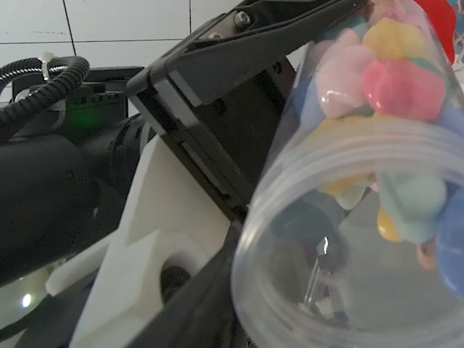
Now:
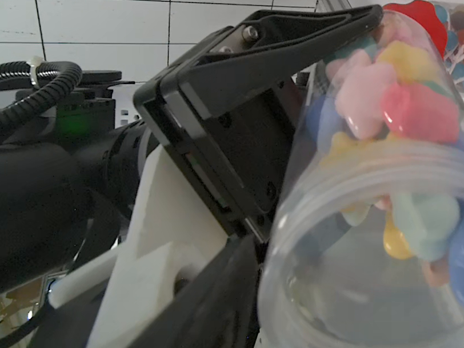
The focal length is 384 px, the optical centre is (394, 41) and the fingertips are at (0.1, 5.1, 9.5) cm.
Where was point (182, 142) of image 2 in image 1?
[176, 131]
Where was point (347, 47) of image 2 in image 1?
[336, 27]
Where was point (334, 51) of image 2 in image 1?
[323, 32]
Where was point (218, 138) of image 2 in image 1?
[211, 125]
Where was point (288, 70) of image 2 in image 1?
[277, 53]
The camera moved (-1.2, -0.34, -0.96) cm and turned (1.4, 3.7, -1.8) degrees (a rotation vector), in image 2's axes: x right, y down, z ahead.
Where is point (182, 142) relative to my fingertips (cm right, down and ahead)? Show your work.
Match in image 1: (176, 131)
Lens distortion: small
Without the rotation = (176, 131) rotated by (-1.4, -3.7, 1.8) degrees = (137, 137)
Shift in x = 137 - 182 = -45 px
Pixels from centre = 137 - 394 = -257 px
Depth = (focal length * move right - pixels from centre * move ahead) / shift = (384 * (-1.2) - (-257) * (-0.96)) / (-45) = (-460.8 - 246.72) / (-45) = -707.52 / (-45) = 15.7 cm
Right of the camera ≈ -8.7 cm
Down from the camera ≈ 3.8 cm
From the fingertips = (right, down, depth) - fingertips = (-8.7, 3.8, 15.7) - (0.1, 5.1, 9.5) = (-8.8, -1.3, 6.2) cm
Between the fingers? no
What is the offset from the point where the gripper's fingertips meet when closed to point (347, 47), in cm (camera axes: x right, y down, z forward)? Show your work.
Match in image 1: (336, 27)
Lens distortion: small
Without the rotation = (336, 27) rotated by (-1.4, -3.7, 1.8) degrees = (311, 34)
Shift in x = 311 - 347 = -36 px
Pixels from centre = 311 - 394 = -83 px
Depth = (focal length * move right - pixels from centre * move ahead) / shift = (384 * (-1.2) - (-83) * (-0.96)) / (-36) = (-460.8 - 79.68) / (-36) = -540.48 / (-36) = 15.0 cm
Right of the camera = (x - centre x) * depth / focal length = (347 - 394) * 15.0 / 384 = -1.8 cm
Down from the camera = (y - centre y) * depth / focal length = (47 - 41) * 15.0 / 384 = 0.2 cm
From the fingertips = (right, down, depth) - fingertips = (-1.8, 0.2, 15.0) - (0.1, 5.1, 9.5) = (-1.9, -4.9, 5.5) cm
Between the fingers? no
